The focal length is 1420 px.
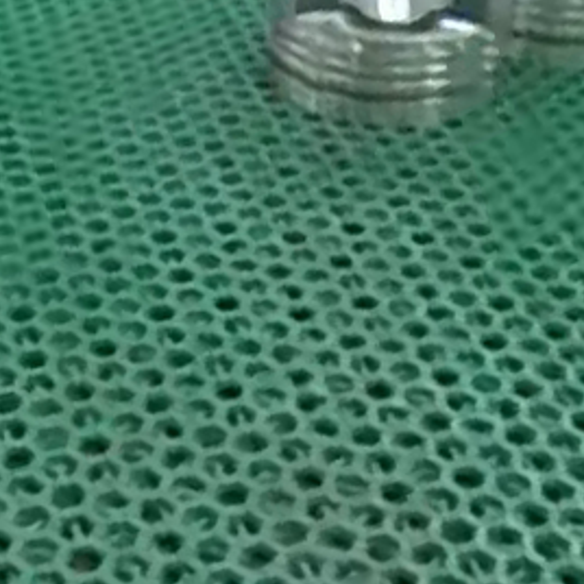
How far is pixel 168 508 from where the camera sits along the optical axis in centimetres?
37.0

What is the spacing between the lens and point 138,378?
0.414m

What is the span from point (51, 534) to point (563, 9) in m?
0.319

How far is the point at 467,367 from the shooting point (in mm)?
420

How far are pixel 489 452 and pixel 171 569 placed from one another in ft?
0.312

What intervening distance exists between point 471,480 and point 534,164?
0.173m

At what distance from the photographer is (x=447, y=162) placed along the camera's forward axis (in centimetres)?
51.8

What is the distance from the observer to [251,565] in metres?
0.355

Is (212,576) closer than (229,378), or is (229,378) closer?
(212,576)

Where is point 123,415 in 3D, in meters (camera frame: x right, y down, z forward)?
(-0.048, 0.035, 0.401)

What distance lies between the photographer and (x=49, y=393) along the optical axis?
0.407 meters

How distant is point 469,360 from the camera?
1.384ft

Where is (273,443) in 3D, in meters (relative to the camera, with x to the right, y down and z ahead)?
(-0.005, 0.042, 0.390)

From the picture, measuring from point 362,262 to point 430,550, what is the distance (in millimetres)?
131

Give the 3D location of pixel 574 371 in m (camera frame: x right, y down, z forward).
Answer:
(0.083, 0.024, 0.418)

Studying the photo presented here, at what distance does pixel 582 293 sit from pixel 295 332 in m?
0.094

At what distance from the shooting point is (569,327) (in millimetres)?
436

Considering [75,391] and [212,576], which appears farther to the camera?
[75,391]

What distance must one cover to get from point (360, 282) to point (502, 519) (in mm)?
112

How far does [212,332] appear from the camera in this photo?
432 mm
